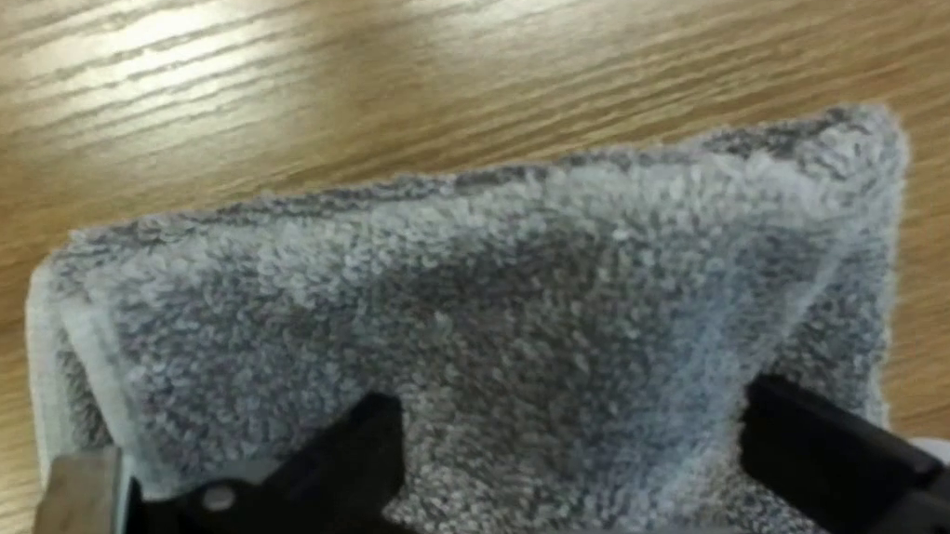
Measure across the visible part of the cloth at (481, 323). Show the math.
Physical span ~ 20.2 cm
Opposite edges: (26, 312), (890, 333)
Apparent span = sqrt((890 - 26)**2 + (333 - 312)**2) = 864 px
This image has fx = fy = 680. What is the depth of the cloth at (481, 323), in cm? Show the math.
Distance = focal length * physical span / apparent span = 680 * 20.2 / 864 = 15.9 cm
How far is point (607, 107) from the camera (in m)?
0.159
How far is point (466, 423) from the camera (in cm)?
16.7
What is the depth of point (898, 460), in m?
0.112
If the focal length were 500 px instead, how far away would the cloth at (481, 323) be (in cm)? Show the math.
Distance = focal length * physical span / apparent span = 500 * 20.2 / 864 = 11.7 cm
